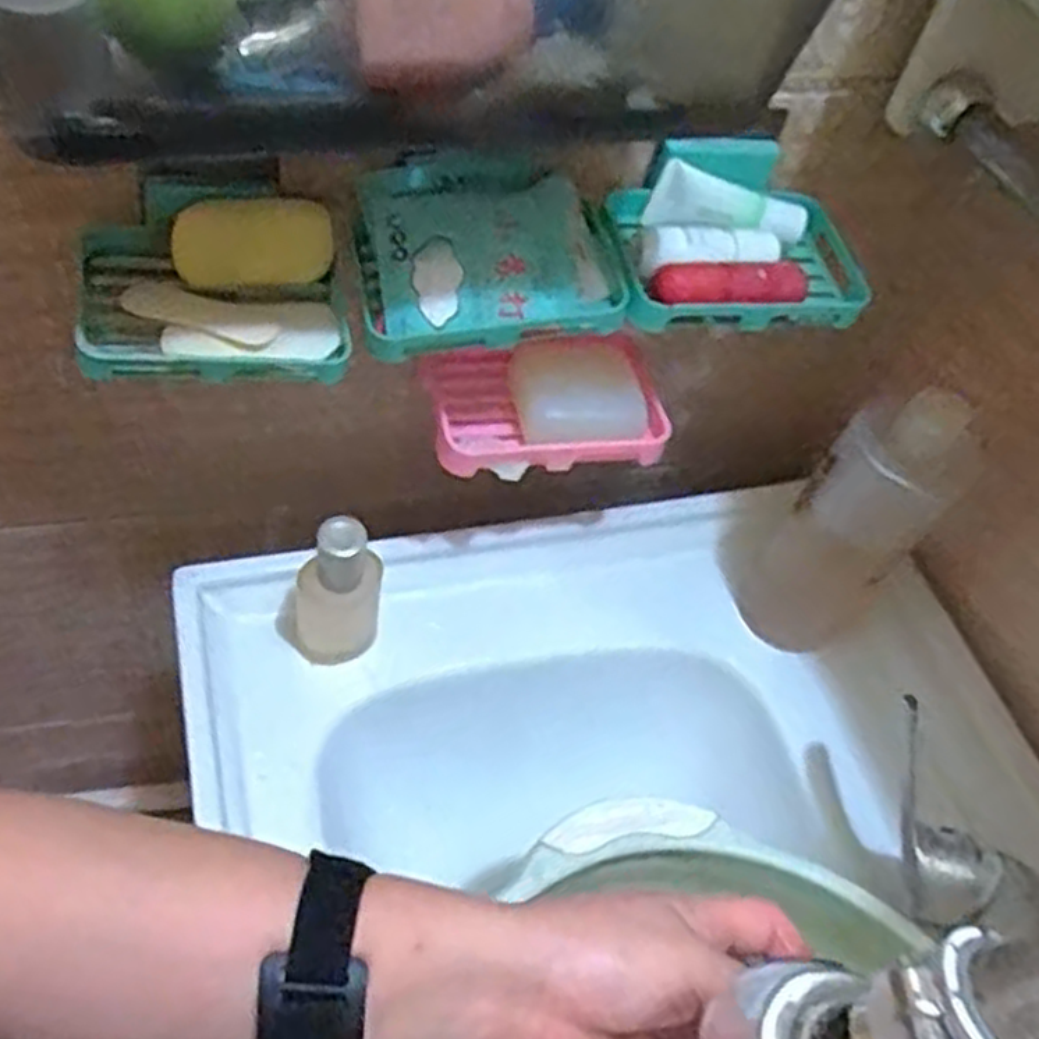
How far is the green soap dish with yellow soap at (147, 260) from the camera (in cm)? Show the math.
Edges: (77, 277), (338, 277)
Real span ≈ 12.5 cm
Apparent span = 338 - 77 = 261 px
Focal length ≈ 1000 px
Distance from the camera = focal length * real span / apparent span = 1000 * 12.5 / 261 = 47.9 cm
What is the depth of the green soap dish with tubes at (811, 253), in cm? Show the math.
Edges: (611, 234), (841, 234)
Real span ≈ 11.7 cm
Apparent span = 841 - 611 = 230 px
Distance from the camera = focal length * real span / apparent span = 1000 * 11.7 / 230 = 50.9 cm
